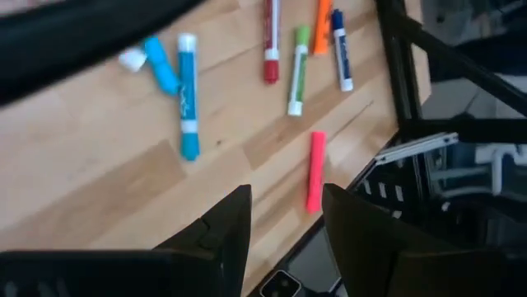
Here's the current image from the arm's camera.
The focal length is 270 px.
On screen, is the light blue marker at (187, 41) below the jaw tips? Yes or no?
No.
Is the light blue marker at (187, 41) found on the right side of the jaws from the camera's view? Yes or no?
No.
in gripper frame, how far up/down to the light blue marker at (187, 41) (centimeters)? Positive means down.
-7
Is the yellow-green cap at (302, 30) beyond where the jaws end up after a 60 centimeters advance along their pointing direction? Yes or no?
No.
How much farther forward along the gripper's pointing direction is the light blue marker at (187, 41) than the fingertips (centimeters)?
18
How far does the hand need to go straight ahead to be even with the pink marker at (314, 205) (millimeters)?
253
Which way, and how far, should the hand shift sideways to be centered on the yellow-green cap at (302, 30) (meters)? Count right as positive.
0.04
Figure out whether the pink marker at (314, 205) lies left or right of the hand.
right
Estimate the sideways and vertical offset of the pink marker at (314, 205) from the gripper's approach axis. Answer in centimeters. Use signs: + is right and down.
6, 16
